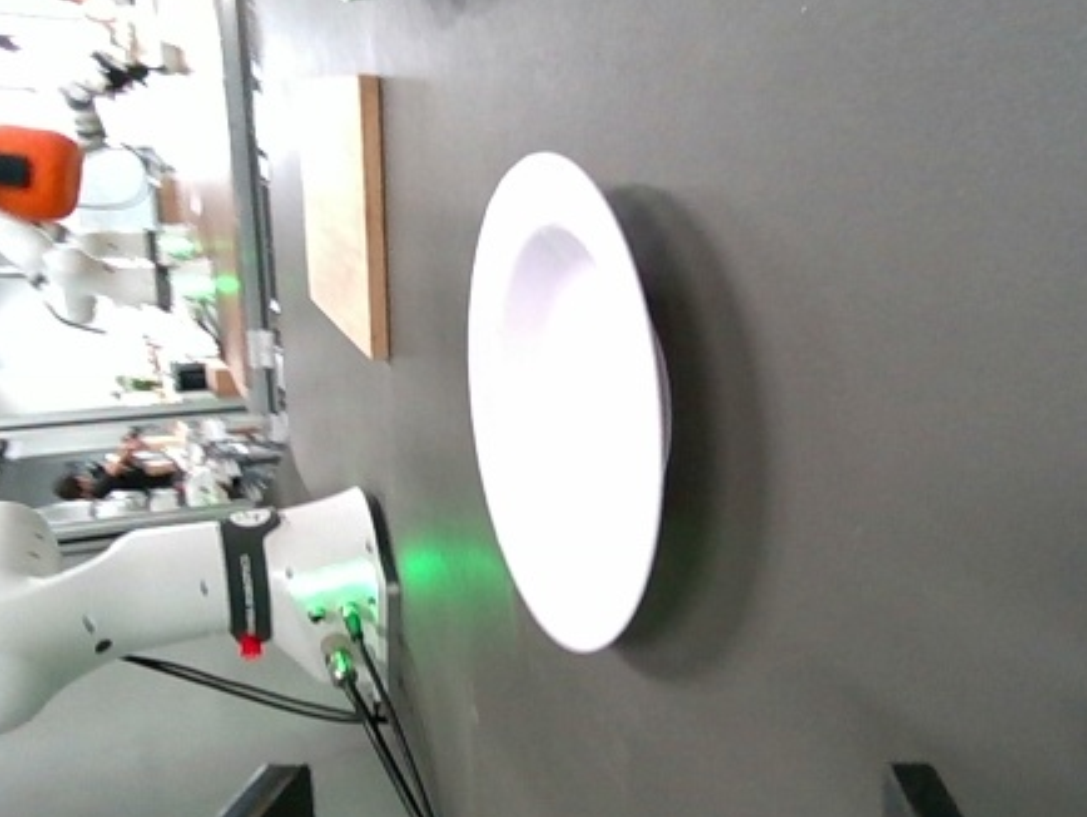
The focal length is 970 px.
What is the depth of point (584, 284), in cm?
44.0
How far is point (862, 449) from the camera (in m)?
0.296
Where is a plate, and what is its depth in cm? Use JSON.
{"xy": [567, 364], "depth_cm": 46.9}
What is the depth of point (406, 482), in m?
0.839
